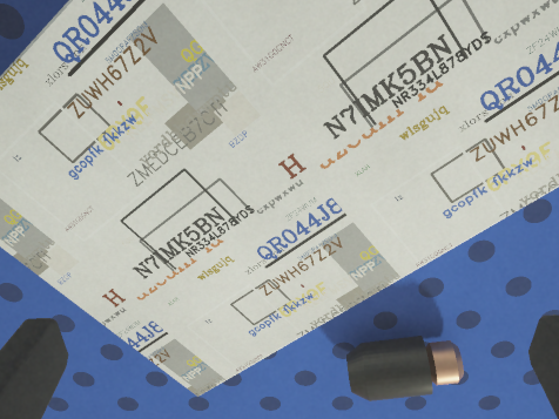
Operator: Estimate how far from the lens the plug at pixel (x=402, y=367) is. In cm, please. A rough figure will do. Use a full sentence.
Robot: The distance between the lens and the plug at pixel (x=402, y=367) is 19 cm.
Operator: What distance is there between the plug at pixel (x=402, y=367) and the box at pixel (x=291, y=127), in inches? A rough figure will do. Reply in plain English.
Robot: Straight-line distance, the plug at pixel (x=402, y=367) to the box at pixel (x=291, y=127): 5 in.
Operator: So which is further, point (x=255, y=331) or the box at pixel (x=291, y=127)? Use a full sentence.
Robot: Given point (x=255, y=331) and the box at pixel (x=291, y=127), the farther one from the lens is point (x=255, y=331).
